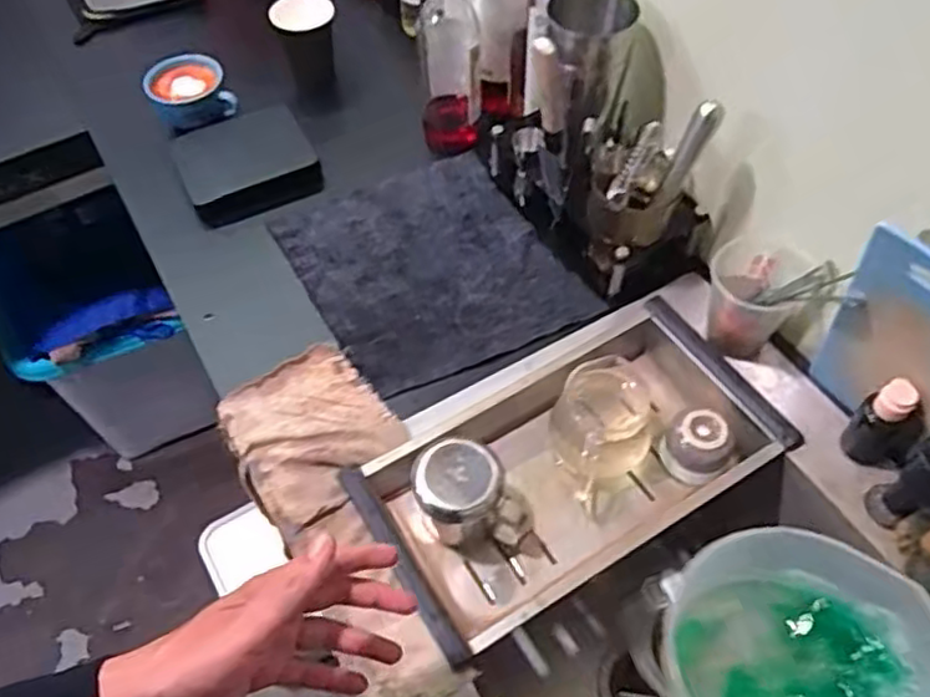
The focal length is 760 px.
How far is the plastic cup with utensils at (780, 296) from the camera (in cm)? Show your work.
Endpoints: (709, 279), (848, 279)
Real size ≈ 13.0 cm
Size in the image = 848 - 709 = 139 px
Distance from the camera = focal length · real size / size in the image = 760 · 13.0 / 139 = 71.1 cm
